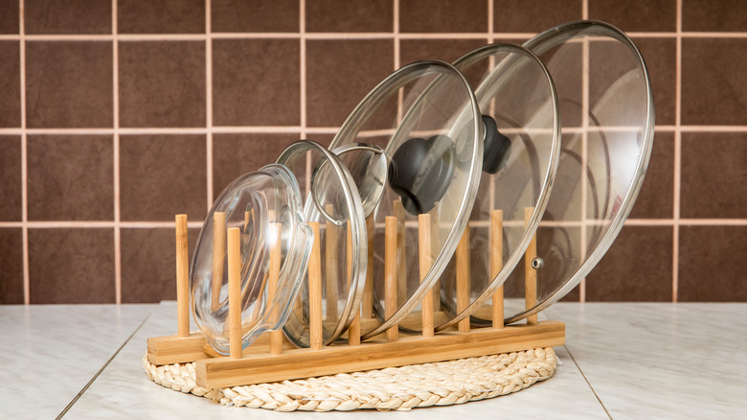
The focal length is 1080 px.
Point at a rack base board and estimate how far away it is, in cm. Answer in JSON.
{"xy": [374, 356], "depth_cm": 98.1}
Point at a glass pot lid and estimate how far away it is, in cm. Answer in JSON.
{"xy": [588, 153], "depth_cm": 100.6}
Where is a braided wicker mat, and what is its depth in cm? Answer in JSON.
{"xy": [378, 385], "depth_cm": 93.8}
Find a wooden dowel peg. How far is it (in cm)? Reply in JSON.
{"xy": [274, 286], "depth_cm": 91.4}
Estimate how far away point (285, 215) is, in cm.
93.1
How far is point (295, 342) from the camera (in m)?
0.985
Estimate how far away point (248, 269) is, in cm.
93.5
